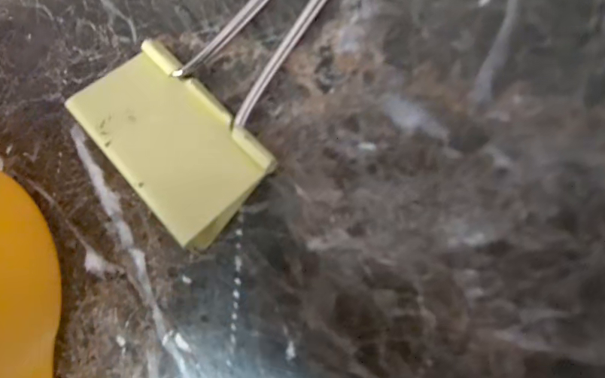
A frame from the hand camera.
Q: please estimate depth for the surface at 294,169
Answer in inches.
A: 5.6 in.
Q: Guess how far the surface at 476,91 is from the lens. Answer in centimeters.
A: 13.4 cm.
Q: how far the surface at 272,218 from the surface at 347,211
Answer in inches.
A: 0.8 in.
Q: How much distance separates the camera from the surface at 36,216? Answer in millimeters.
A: 142 mm.
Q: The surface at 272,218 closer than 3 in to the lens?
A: No.
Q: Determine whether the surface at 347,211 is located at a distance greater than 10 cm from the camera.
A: Yes.
